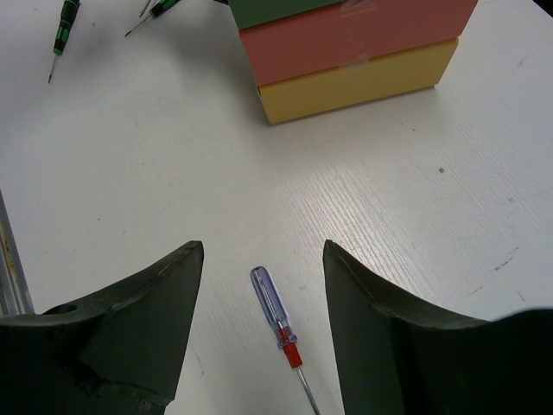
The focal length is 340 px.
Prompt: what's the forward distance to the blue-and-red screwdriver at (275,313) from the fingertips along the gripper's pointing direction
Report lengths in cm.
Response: Approx. 5.5 centimetres.

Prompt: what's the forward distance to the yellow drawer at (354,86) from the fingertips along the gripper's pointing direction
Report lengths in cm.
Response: Approx. 25.1 centimetres.

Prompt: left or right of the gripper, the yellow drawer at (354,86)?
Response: Right.

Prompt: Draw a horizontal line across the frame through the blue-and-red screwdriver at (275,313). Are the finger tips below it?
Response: No.

